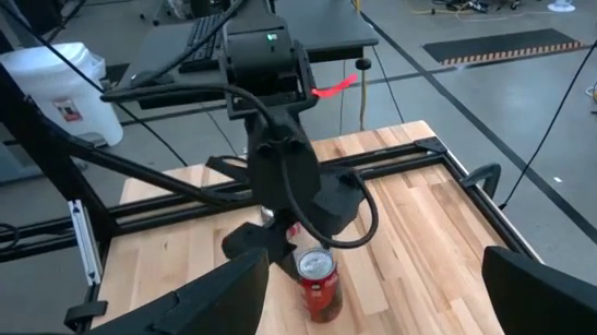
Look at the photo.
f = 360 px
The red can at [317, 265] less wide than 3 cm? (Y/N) N
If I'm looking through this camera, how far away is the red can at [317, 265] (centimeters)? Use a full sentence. From the lens, the red can at [317, 265] is about 49.2 cm away.
